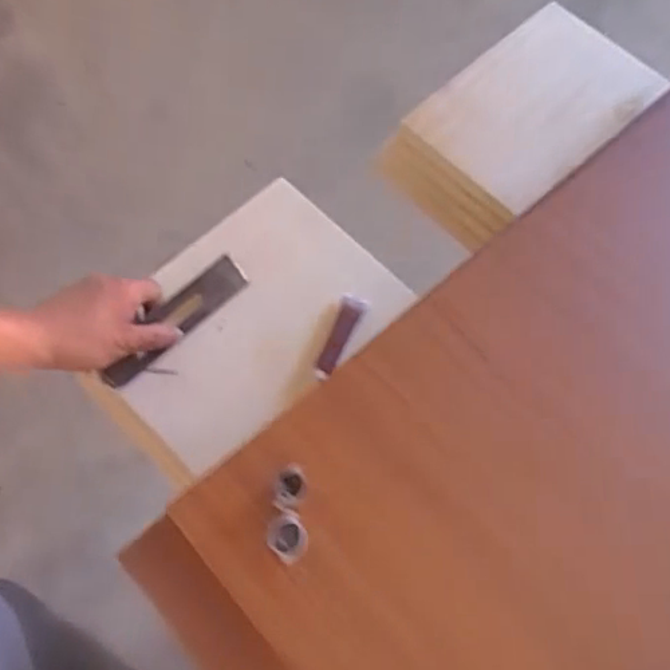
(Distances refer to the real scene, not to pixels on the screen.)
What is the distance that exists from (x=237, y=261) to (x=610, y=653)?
45.3cm

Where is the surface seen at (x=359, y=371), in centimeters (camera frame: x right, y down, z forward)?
(1.6, 2.4, 49.3)

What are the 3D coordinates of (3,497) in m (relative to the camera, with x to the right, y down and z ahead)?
(-0.623, 0.306, 1.415)

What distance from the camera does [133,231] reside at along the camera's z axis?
1725mm

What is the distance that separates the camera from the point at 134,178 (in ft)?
5.578

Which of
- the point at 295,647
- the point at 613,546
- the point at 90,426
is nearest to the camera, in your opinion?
the point at 295,647

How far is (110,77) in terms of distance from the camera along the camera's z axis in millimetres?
1724

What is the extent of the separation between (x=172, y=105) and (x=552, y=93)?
3.731ft

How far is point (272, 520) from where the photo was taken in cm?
45.6

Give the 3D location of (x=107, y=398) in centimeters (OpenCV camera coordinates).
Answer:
(-43.2, 12.1, 143.5)

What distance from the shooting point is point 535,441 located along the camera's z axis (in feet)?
1.646

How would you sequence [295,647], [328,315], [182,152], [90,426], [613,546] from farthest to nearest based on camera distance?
[182,152] → [90,426] → [328,315] → [613,546] → [295,647]

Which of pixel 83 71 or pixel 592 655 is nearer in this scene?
pixel 592 655

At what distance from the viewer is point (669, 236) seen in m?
0.585

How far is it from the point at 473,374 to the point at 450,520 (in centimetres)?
9.4

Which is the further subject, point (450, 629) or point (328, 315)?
point (328, 315)

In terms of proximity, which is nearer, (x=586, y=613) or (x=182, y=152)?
(x=586, y=613)

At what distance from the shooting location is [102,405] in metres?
1.426

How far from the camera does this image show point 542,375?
517mm

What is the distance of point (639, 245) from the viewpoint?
580 mm

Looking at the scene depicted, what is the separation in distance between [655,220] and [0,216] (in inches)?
59.14

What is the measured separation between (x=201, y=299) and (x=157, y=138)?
113.8 cm

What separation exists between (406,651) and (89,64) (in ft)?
5.367
